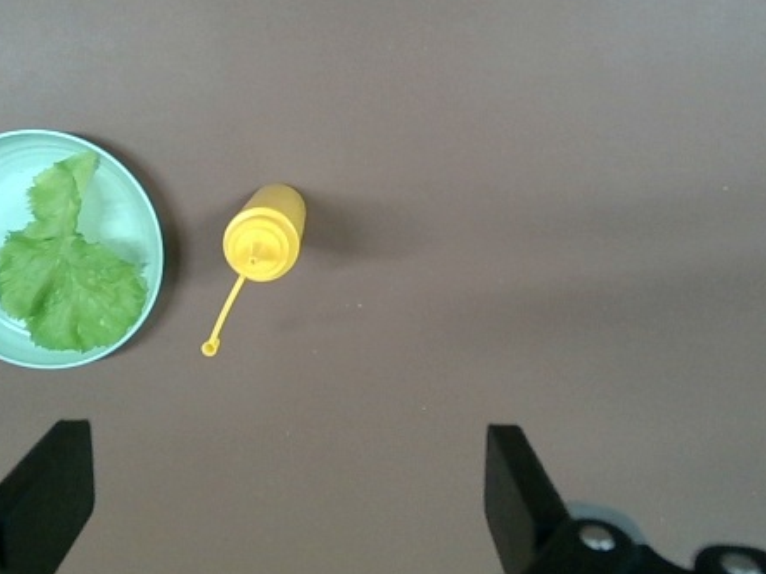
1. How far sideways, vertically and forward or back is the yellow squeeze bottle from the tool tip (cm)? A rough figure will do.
Left: 3 cm, then up: 1 cm, then forward: 25 cm.
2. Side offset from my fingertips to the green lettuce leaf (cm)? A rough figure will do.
Left: 20 cm.
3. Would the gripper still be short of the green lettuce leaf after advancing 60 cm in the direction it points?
No.
